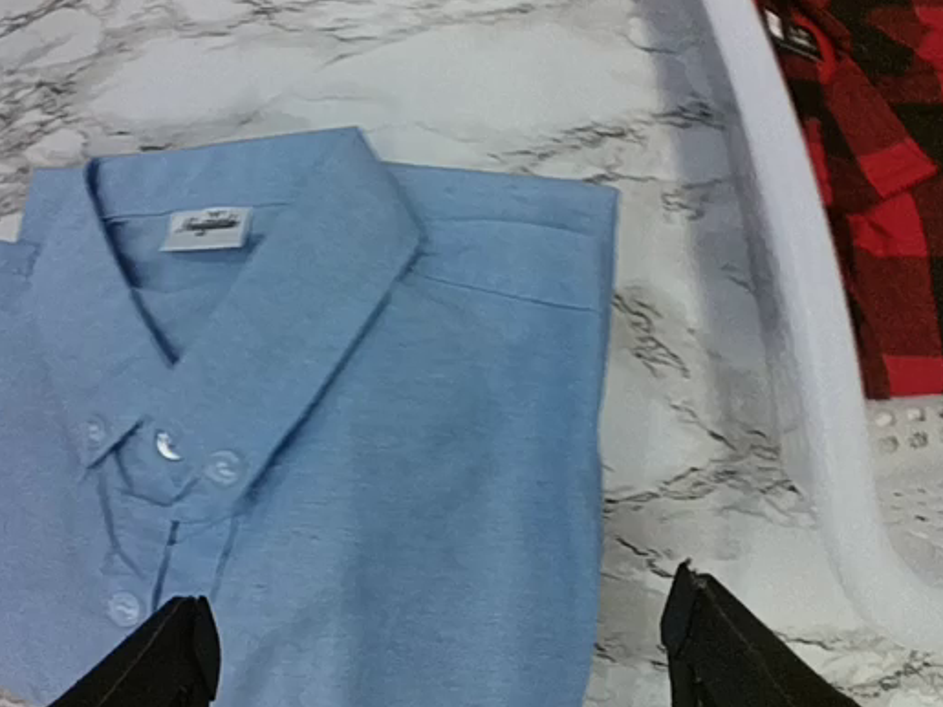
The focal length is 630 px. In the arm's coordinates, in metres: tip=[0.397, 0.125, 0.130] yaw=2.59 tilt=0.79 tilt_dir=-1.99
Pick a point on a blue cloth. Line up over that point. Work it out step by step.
Blue cloth: at (323, 427)
Going straight down, the gripper lands at: (466, 578)
Offset right in the image ≈ -0.043 m
Offset up in the image ≈ 0.047 m
Image right, in the arm's axes = (cos(yaw), sin(yaw)) = (cos(2.59), sin(2.59)) = (-0.852, 0.524)
Image up, in the arm's axes = (-sin(yaw), cos(yaw)) = (-0.524, -0.852)
Move = offset right · image right + offset up · image up = -0.043 · (-0.852, 0.524) + 0.047 · (-0.524, -0.852) = (0.012, -0.063) m
New position = tip + move = (0.397, 0.125) + (0.012, -0.063) = (0.409, 0.062) m
Distance to move = √(0.012² + (-0.063)²) = 0.064 m
Lined up to begin with (within 0.02 m)? 0.064 ≥ 0.02, so no
